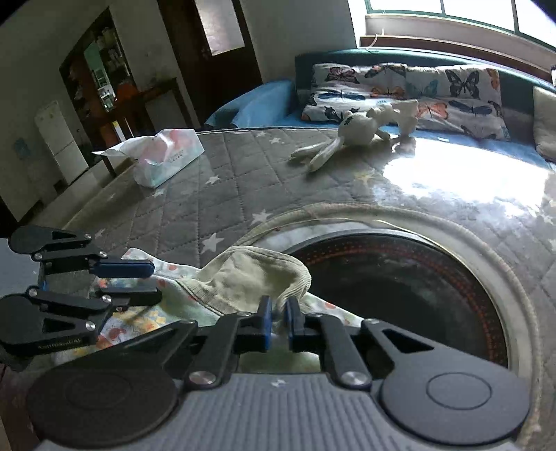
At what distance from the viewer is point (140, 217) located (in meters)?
0.338

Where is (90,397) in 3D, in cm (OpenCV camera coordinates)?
(-4.4, 3.6, 3.9)

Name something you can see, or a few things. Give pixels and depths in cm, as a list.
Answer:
- round dark pit (400, 288): 18.0 cm

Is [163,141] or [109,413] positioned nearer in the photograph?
[109,413]

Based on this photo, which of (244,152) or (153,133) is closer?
(244,152)

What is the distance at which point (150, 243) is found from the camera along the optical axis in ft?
0.935

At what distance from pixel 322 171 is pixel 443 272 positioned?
193 millimetres

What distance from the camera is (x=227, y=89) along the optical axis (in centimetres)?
208.0

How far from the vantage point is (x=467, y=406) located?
0.037 metres

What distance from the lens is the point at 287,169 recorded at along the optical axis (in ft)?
1.093

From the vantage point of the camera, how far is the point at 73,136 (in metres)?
3.101

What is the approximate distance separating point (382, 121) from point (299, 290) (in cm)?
28.7

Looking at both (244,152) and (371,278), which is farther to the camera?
(244,152)

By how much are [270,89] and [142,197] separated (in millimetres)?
1236

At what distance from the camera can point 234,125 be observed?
43.26 inches

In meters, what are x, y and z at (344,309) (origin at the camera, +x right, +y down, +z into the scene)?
(0.048, 0.051, 0.180)

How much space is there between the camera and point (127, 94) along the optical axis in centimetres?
176.1

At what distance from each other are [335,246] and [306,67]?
1625 mm
